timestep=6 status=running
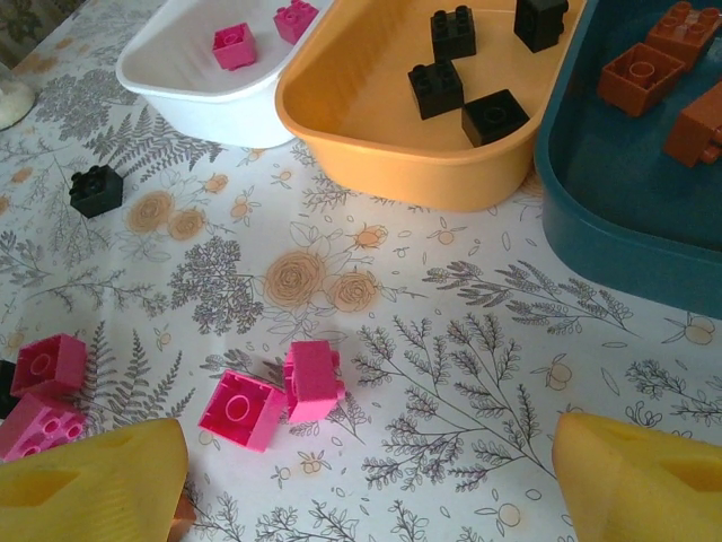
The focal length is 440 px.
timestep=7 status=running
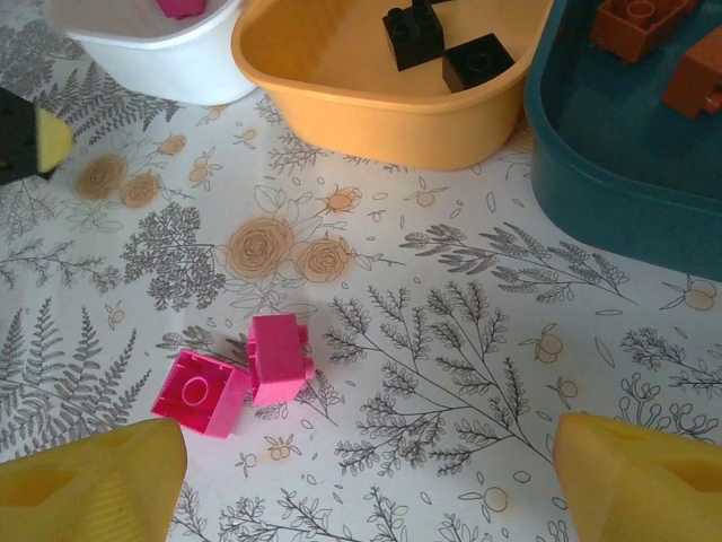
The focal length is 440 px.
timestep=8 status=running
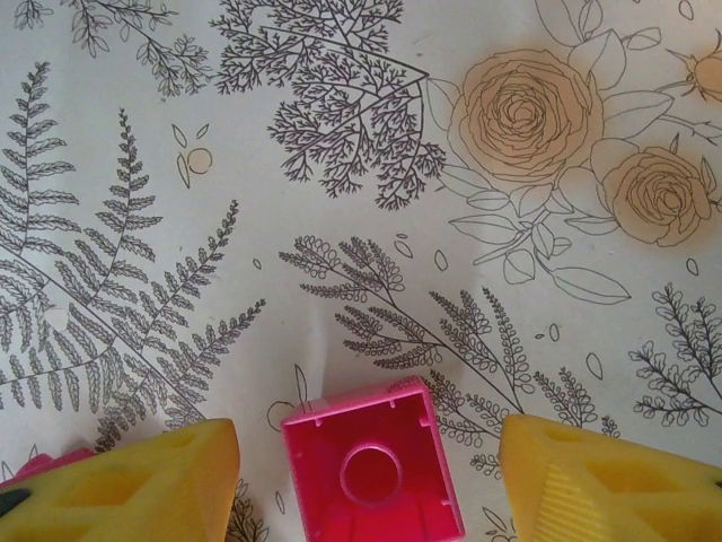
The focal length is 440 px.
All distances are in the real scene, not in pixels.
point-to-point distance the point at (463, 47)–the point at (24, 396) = 0.15 meters
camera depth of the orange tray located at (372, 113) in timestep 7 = 0.20 meters
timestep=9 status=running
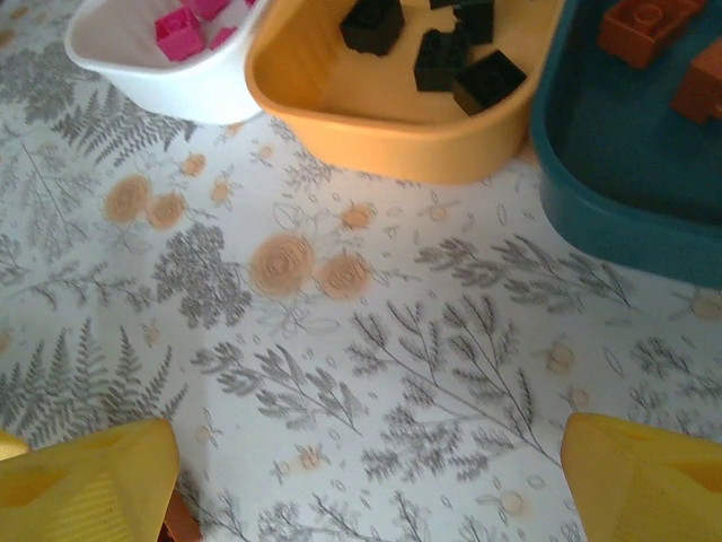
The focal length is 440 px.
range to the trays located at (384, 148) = 0.22 meters
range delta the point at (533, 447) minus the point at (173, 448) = 0.10 meters
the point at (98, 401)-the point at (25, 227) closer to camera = The point at (98, 401)
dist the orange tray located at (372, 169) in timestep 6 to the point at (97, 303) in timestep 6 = 0.22 meters
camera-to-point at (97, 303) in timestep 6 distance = 0.31 meters
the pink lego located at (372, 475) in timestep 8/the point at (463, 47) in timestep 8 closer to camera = The pink lego located at (372, 475) in timestep 8
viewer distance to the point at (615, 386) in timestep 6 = 0.21 meters
